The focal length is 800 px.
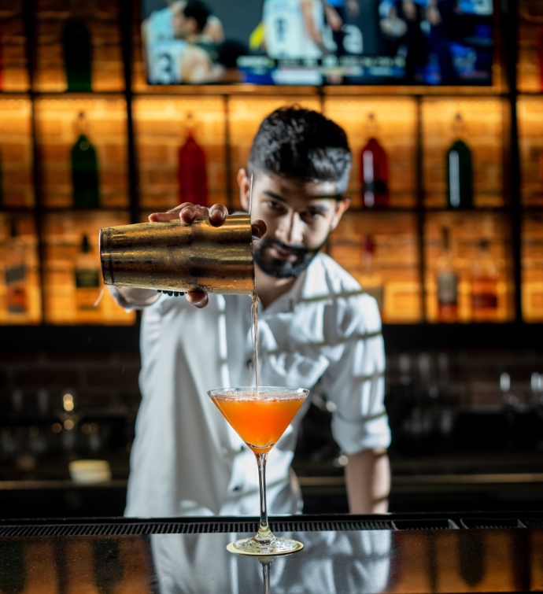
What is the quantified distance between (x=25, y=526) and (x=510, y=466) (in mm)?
2054

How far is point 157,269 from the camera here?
1.12m

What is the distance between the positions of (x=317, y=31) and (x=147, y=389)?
1752 millimetres

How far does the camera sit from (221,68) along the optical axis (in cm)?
307

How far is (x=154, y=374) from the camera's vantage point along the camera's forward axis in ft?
6.24

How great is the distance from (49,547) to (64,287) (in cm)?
226

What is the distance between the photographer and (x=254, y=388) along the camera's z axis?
118 centimetres

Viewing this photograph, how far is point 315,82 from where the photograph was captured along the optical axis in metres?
3.07

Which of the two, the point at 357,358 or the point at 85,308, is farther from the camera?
the point at 85,308

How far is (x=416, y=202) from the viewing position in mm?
3217

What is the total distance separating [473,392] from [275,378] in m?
1.75

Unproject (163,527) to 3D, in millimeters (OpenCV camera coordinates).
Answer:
(-159, 340, 1173)

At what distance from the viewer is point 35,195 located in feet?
10.3

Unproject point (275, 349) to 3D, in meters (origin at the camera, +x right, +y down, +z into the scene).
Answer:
(0.01, 0.13, 2.02)

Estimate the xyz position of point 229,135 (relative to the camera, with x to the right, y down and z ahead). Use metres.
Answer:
(-0.17, -0.64, 3.18)

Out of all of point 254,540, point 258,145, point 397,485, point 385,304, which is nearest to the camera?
point 254,540

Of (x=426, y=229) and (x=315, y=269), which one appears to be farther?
(x=426, y=229)

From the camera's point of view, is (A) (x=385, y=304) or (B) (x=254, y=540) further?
(A) (x=385, y=304)

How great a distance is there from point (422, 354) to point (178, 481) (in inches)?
70.9

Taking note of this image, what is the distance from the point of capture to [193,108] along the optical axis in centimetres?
318

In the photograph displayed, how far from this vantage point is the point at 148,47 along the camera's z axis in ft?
10.00

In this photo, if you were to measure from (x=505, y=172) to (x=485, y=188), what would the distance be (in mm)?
99

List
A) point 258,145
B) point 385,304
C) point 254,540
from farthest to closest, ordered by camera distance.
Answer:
point 385,304 → point 258,145 → point 254,540
